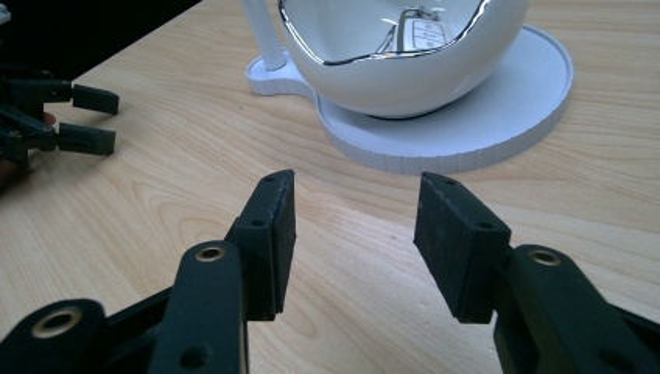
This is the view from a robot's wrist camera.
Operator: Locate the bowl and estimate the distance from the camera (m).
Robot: <403, 70>, 0.160 metres
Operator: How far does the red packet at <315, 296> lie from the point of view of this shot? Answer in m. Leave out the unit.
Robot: red packet not found
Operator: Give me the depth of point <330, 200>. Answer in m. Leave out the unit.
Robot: 0.203
